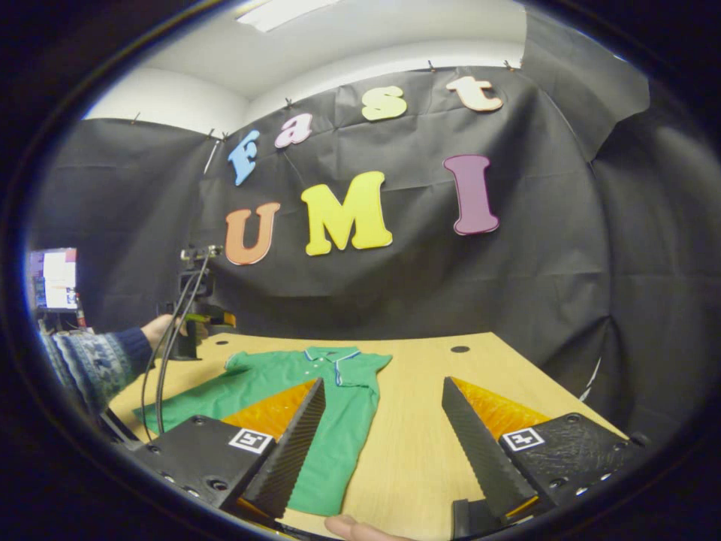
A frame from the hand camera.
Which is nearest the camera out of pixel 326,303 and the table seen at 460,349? The table seen at 460,349 is in front.
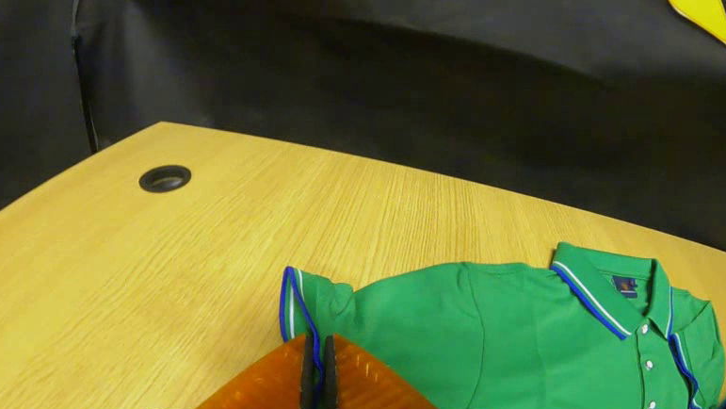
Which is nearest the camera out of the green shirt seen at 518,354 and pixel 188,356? Pixel 188,356 is in front.
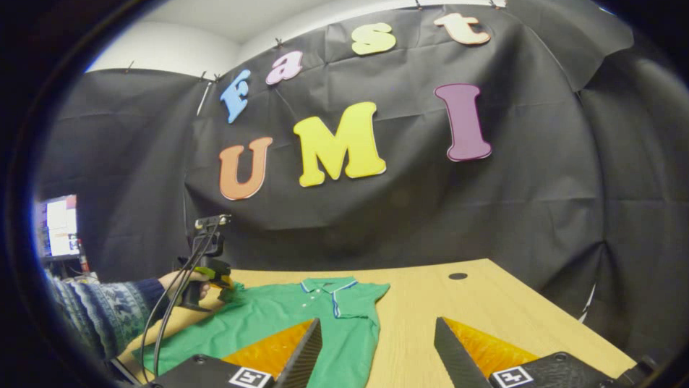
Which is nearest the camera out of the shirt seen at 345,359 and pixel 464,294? The shirt seen at 345,359 is in front.
